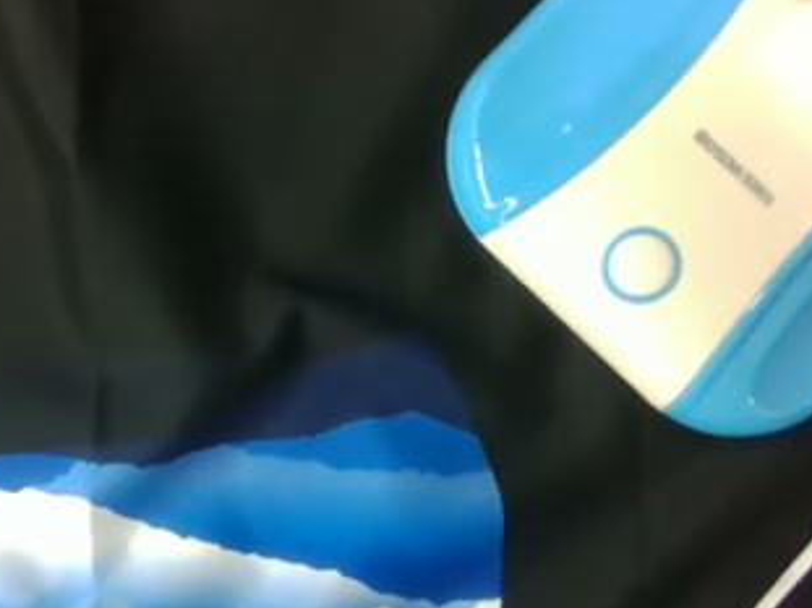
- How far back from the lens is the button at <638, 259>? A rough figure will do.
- It's 16in away.
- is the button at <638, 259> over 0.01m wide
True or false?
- true
